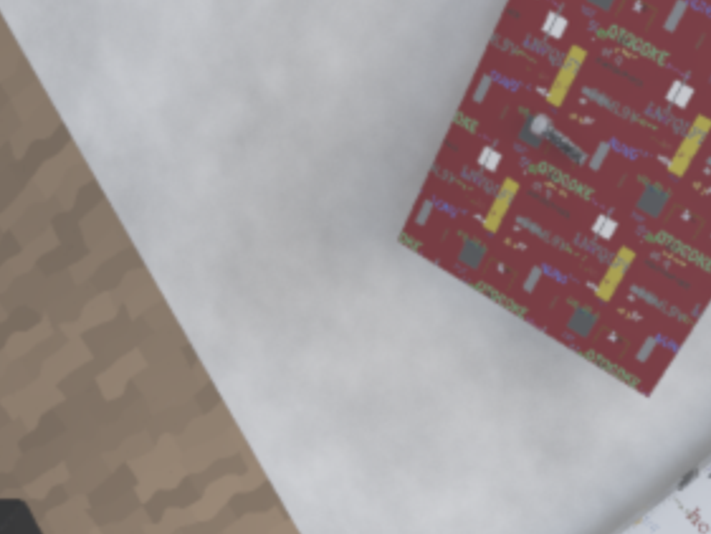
In this image, the depth of the book @ (661,74) is roughly 25 centimeters.
The distance from the camera to the bolt @ (557,137) is 26 centimeters.
Comparing the spot at (449,269) with the spot at (368,368), the nearer to the camera is the spot at (449,269).
The bolt @ (557,137) and the spot at (661,279) are 6 centimeters apart.
Looking through the camera, the spot at (438,474) is about 33 centimeters away.
When the spot at (537,484) and the spot at (661,279) are compared by camera distance, the farther is the spot at (537,484).
The vector from the book @ (661,74) to the spot at (438,474) has a length of 20 centimeters.
The camera depth at the spot at (684,431) is 27 centimeters.
